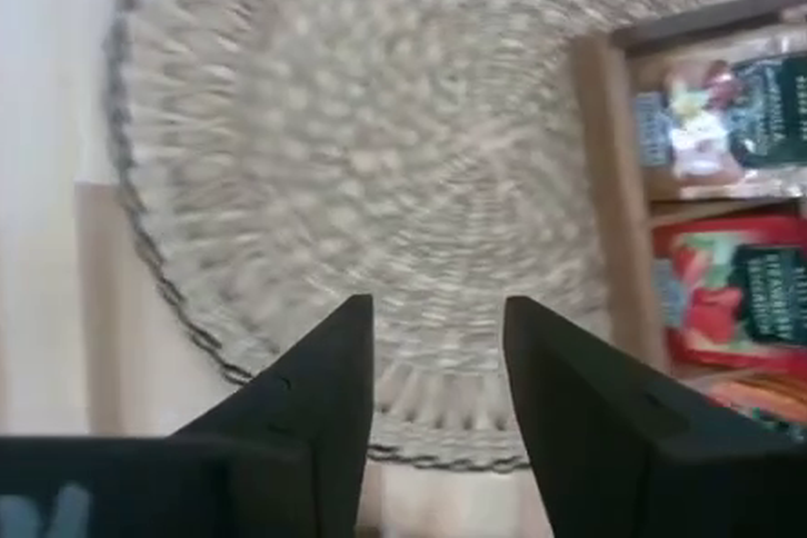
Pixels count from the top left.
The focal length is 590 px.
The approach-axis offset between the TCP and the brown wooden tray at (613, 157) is 149 millimeters.
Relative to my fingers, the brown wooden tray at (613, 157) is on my right.
